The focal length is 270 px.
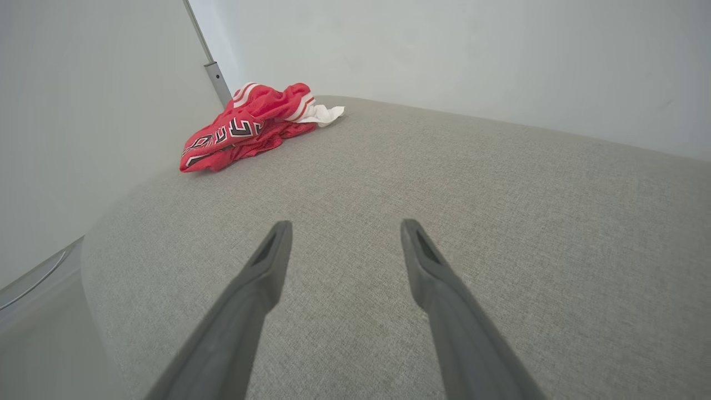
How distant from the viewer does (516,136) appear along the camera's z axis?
0.305 m

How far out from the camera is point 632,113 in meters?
0.376

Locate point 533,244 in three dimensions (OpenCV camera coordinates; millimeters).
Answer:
(127, 17, 191)

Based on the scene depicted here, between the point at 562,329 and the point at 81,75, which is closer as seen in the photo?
the point at 562,329

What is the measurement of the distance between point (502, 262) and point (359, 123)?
289mm

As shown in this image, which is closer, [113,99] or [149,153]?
[113,99]

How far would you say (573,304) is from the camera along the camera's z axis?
15.7cm

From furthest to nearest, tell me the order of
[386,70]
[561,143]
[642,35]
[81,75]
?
[81,75] > [386,70] > [642,35] > [561,143]

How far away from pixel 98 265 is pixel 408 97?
61.9 cm

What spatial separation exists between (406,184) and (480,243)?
0.305 ft

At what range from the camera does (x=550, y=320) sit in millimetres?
154

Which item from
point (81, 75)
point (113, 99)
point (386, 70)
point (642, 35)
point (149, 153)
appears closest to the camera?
point (642, 35)

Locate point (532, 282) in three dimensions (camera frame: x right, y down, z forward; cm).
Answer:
(11.4, 4.0, 17.1)

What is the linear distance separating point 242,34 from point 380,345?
1.041 m

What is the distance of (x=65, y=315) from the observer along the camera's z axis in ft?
2.188

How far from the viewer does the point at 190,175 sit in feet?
1.257

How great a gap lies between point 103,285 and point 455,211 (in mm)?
377

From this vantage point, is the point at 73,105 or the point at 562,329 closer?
the point at 562,329

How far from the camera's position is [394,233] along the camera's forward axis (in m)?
0.222

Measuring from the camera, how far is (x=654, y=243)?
0.574 feet

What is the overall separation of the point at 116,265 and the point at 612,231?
18.50 inches

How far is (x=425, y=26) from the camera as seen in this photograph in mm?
500

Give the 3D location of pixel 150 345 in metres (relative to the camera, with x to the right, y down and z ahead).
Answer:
(-0.171, 0.104, 0.218)
